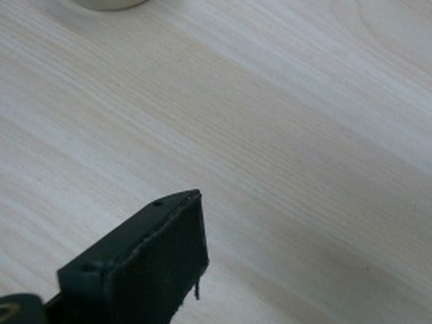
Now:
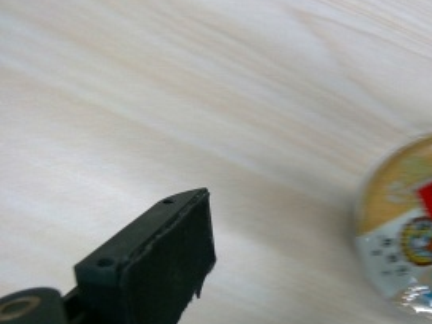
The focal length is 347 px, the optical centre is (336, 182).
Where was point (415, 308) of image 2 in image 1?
out of view
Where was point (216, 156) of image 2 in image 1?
[402, 160]
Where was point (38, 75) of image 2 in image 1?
[269, 78]
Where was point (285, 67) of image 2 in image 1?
out of view
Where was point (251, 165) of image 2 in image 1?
[430, 172]
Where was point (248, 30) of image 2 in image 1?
out of view
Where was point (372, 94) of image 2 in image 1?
out of view
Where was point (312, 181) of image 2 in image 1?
out of view
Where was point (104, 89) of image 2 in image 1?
[317, 95]
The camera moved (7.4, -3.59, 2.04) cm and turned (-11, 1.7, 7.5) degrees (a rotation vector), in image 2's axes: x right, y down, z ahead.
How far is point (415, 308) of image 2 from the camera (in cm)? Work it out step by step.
Same point in image 1: out of view, so can't triangulate
Depth by eye ≈ 12.7 cm
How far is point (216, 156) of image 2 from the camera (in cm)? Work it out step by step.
Same point in image 1: (402, 160)
Lens distortion: small
With the camera's turn undone = (402, 160) rotated by (11, -1.7, -7.5) degrees = (385, 84)
Disparity in x = 385 - 216 = 169 px
Pixels from centre = 385 - 336 = 49 px
Depth = (focal length · move right - pixels from centre · move ahead) / disparity = (347 · 7.4 - 49 · 2.04) / 169 = (2567.8 - 99.96) / 169 = 2467.84 / 169 = 14.6 cm
